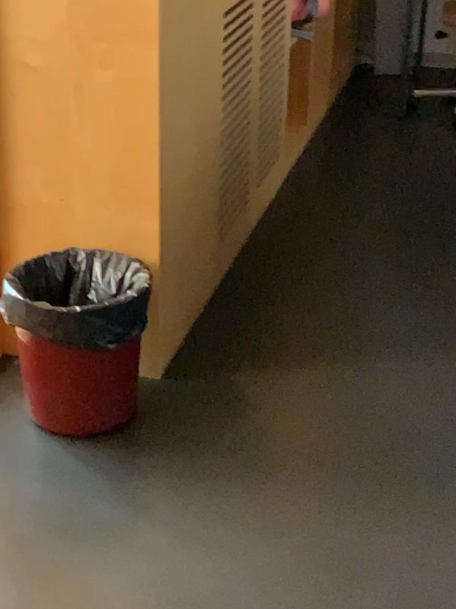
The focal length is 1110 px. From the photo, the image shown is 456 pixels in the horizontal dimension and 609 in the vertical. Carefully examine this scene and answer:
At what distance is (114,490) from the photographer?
2.59 metres

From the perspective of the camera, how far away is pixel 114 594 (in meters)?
2.27

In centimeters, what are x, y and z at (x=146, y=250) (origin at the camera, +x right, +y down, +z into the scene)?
(-21, -14, 289)

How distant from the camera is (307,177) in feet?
14.8

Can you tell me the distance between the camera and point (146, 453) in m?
2.73

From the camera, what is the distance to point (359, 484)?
2641 mm

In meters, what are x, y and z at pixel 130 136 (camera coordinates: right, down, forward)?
(-0.25, -0.43, 2.78)

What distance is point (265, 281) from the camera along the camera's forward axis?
3631 mm

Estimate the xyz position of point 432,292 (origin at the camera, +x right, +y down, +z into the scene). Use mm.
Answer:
(645, -42, 3590)

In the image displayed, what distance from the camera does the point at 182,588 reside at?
7.53ft

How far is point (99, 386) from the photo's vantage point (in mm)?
2744

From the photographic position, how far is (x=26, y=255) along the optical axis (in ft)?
9.78
